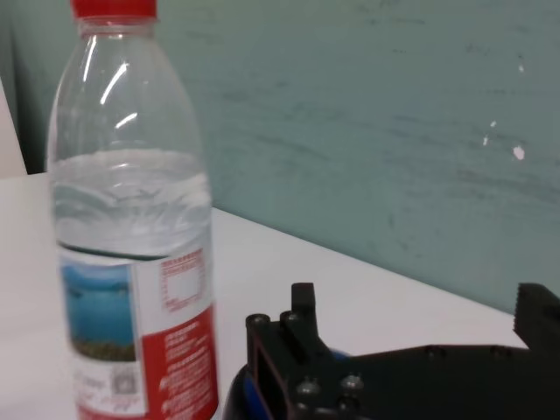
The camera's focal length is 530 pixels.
Q1. Point to a bottle, then give the depth in centimetres. Answer 'unknown' if you can't see it.
A1. (132, 227), 19.9 cm

Q2. Can you measure the spot at (283, 283) to the spot at (420, 129) in centimetres? Reply in plain English.
A2. Going straight from the spot at (283, 283) to the spot at (420, 129) covers 17.6 cm.

